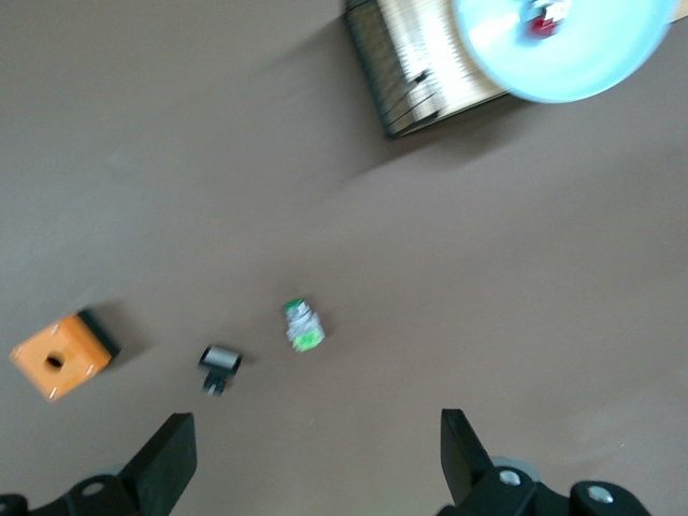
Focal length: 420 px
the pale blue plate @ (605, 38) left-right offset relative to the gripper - right by 9.2 inches
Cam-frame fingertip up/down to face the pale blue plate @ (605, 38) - up
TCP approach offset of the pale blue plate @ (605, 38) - 8.5 inches
